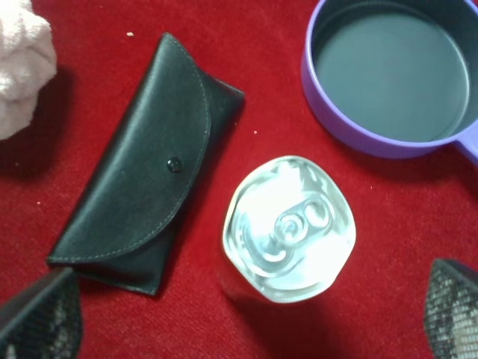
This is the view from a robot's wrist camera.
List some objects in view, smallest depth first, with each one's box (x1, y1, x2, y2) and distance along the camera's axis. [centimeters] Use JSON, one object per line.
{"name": "silver soda can", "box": [219, 156, 356, 304], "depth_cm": 17.7}
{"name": "black leather glasses case", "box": [48, 34, 243, 295], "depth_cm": 28.8}
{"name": "pink fabric scrunchie", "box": [0, 0, 56, 140], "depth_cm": 29.9}
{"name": "purple pan", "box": [301, 0, 478, 165], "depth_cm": 36.7}

